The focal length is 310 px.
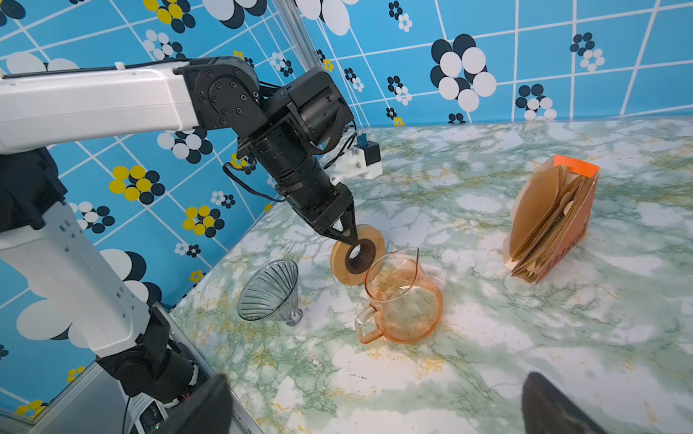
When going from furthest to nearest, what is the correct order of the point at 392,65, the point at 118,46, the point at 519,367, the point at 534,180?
the point at 392,65 > the point at 118,46 > the point at 534,180 > the point at 519,367

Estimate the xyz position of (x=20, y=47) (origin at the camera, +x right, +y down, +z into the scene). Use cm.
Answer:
(-57.2, -28.0, 60.2)

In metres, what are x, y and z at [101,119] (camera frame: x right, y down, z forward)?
(-0.234, -0.089, 0.320)

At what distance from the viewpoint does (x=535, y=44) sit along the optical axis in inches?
22.33

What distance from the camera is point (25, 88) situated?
11.88 inches

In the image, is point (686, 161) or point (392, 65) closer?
point (686, 161)

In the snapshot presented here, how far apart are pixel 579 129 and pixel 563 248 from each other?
0.31 metres

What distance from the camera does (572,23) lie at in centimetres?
51.0

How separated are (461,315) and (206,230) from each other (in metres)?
0.69

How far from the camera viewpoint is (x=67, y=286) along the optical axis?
40.2 cm

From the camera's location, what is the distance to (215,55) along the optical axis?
802mm

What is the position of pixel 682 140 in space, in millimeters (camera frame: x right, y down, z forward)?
(524, -113, 426)

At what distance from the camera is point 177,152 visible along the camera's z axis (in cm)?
78.3

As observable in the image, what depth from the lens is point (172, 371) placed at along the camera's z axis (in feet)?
1.68

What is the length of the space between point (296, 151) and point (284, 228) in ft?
1.36

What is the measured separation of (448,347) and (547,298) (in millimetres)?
139

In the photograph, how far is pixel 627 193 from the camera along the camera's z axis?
1.353 feet

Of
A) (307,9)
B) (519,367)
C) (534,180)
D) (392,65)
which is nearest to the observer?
(519,367)

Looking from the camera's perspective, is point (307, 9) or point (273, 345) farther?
point (307, 9)

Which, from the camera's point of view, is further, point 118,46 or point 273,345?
point 118,46

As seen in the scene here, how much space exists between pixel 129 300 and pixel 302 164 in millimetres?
312

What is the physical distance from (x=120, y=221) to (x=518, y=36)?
92.2cm

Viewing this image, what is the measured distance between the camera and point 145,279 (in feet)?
2.56
